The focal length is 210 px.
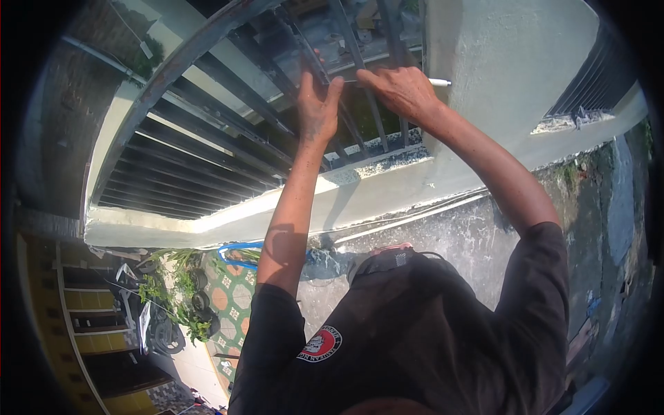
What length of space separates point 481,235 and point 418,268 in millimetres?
1534

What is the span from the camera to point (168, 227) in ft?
2.359

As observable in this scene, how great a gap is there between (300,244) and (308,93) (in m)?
0.245

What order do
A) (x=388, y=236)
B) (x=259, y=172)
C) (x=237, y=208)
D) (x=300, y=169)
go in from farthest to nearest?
(x=388, y=236)
(x=237, y=208)
(x=259, y=172)
(x=300, y=169)

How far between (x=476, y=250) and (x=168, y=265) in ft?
10.898

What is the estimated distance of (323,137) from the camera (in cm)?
32.1

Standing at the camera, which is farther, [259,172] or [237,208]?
[237,208]

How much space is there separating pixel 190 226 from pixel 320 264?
137.1cm

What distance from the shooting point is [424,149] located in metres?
0.611

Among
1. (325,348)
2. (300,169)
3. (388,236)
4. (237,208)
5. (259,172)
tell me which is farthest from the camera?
(388,236)

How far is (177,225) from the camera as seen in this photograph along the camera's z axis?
0.786 metres

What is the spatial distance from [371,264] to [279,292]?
0.250 metres

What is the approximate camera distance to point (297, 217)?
0.341 metres

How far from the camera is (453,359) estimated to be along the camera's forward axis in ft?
0.519

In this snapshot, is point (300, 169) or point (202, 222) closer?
point (300, 169)

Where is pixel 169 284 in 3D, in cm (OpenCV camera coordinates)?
(-203.7, 89.4, 185.7)

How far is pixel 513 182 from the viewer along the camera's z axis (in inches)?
8.36

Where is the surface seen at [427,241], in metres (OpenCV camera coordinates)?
(0.768, 0.261, 1.693)

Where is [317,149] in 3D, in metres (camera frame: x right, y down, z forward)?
(-0.032, -0.097, 0.329)

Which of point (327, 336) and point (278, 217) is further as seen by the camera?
point (278, 217)

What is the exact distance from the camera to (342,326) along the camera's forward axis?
0.953ft

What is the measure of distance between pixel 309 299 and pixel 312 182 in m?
1.878

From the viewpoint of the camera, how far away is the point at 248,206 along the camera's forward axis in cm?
79.1
